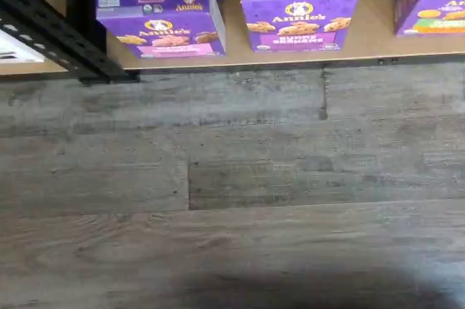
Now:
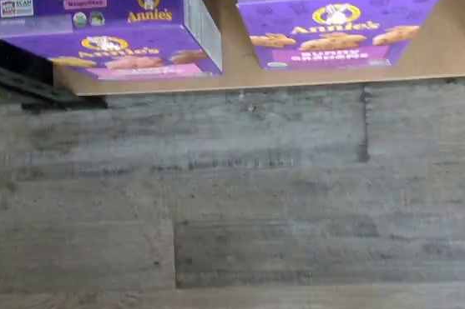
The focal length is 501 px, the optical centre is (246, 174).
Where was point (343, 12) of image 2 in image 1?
[303, 7]
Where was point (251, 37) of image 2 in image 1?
[248, 24]
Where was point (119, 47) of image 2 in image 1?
[166, 27]
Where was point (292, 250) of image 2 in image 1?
[273, 181]
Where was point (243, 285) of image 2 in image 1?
[238, 207]
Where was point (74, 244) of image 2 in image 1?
[115, 179]
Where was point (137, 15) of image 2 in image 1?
[182, 6]
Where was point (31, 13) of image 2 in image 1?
[118, 5]
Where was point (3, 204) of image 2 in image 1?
[61, 151]
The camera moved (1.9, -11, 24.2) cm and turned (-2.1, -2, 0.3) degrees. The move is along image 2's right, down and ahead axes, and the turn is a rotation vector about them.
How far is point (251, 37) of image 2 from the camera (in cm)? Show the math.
Same point in image 1: (248, 24)
Lens distortion: small
Corrected for the turn = (248, 24) rotated by (2.1, 2, -0.3) degrees = (265, 4)
Disparity in y = 4 - 37 = -33 px
Pixels from centre = 4 - 174 = -170 px
Depth = (focal length * move down - pixels from centre * move ahead) / disparity = (501 * (-11) - (-170) * 24.2) / (-33) = (-5511 - (-4114)) / (-33) = -1397 / (-33) = 42.3 cm
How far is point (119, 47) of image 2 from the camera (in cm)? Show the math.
Same point in image 1: (166, 27)
Lens distortion: small
Corrected for the turn = (166, 27) rotated by (2.1, 2, -0.3) degrees = (182, 8)
Disparity in x = 182 - 119 = 63 px
Pixels from centre = 182 - 246 = -64 px
Depth = (focal length * move right - pixels from centre * move ahead) / disparity = (501 * 1.9 - (-64) * 24.2) / 63 = (951.9 - (-1548.8)) / 63 = 2500.7 / 63 = 39.7 cm
